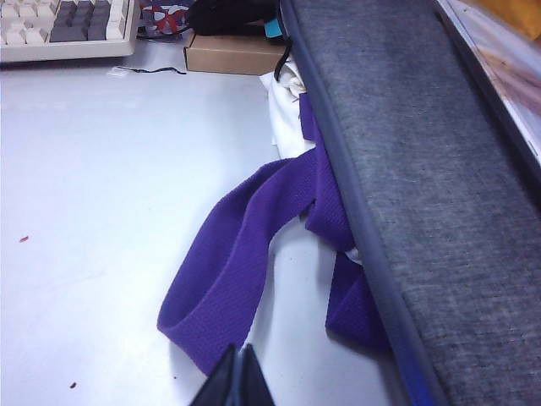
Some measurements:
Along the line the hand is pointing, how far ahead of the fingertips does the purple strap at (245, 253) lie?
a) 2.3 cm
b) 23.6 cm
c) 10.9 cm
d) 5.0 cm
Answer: c
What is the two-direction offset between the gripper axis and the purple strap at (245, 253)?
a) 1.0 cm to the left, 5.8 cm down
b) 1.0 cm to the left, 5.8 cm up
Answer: a
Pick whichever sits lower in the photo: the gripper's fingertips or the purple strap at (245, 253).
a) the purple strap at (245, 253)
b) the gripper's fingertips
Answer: b
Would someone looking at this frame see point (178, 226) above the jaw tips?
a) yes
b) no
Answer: a
